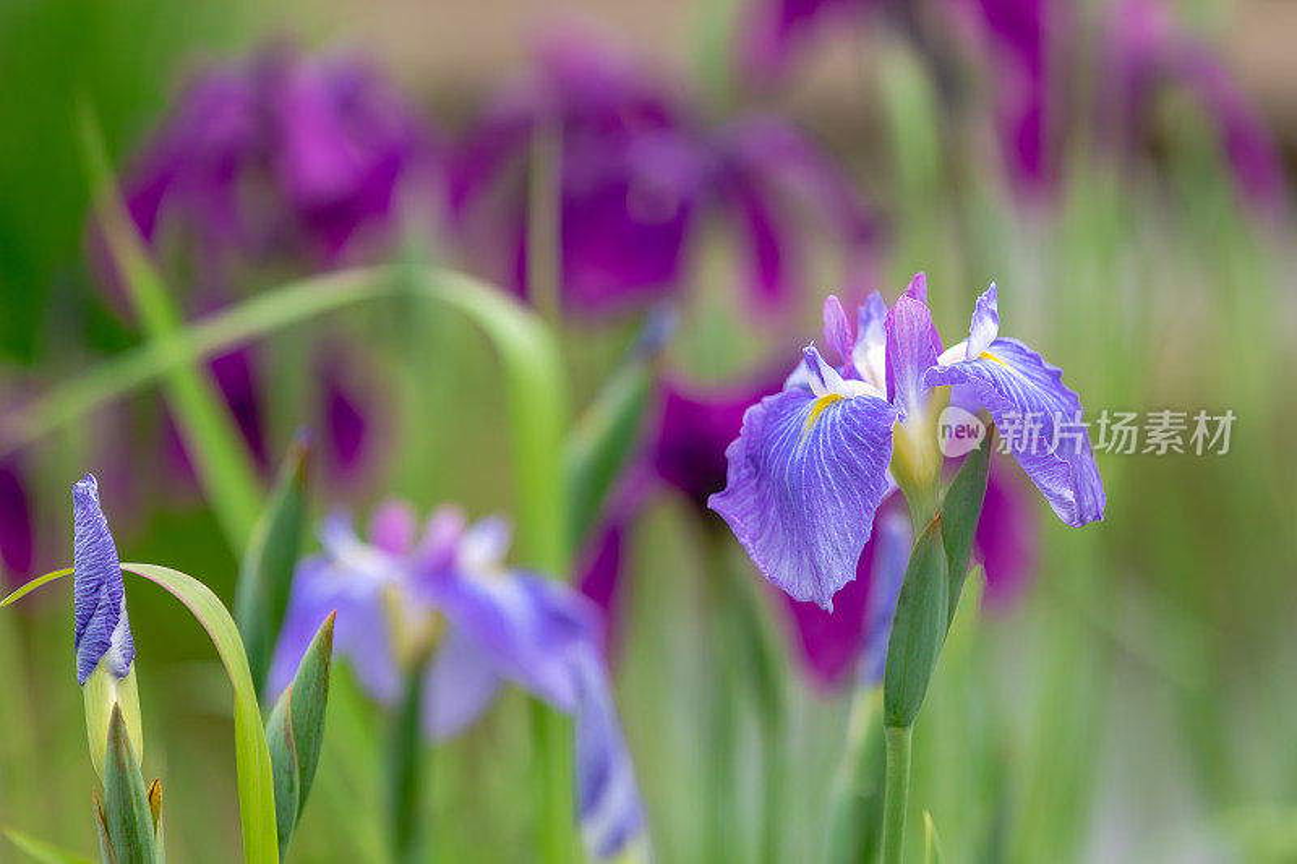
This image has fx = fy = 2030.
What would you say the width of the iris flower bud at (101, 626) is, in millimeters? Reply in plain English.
A grasp on the iris flower bud at (101, 626) requires a jaw opening of about 12 millimeters.
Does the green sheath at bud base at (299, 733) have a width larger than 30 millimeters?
No
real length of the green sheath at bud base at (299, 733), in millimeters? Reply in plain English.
Lengthwise, the green sheath at bud base at (299, 733) comes in at around 60 millimeters.
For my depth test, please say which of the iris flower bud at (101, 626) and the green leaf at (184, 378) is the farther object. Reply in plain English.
Out of the iris flower bud at (101, 626) and the green leaf at (184, 378), the one further from the camera is the green leaf.
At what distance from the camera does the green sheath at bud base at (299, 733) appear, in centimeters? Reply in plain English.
The estimated depth of the green sheath at bud base at (299, 733) from the camera is 50.2 centimeters.
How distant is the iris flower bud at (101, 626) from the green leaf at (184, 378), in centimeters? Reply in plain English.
Going straight from the green leaf at (184, 378) to the iris flower bud at (101, 626) covers 20.5 centimeters.
